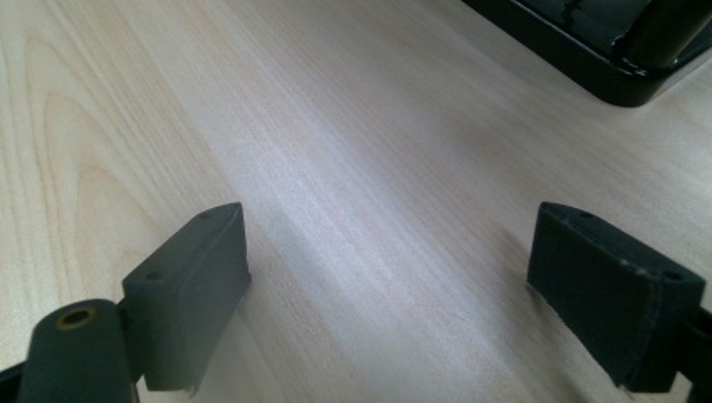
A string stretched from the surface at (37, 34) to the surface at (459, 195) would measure 18.8 cm.
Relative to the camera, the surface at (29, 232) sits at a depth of 11.1 cm.
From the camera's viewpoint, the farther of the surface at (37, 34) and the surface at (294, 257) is the surface at (37, 34).
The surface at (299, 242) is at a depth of 10.8 cm.
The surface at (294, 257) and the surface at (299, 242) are 0.5 cm apart.
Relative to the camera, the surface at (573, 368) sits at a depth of 9.0 cm.
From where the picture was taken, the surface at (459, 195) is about 11.5 cm away.
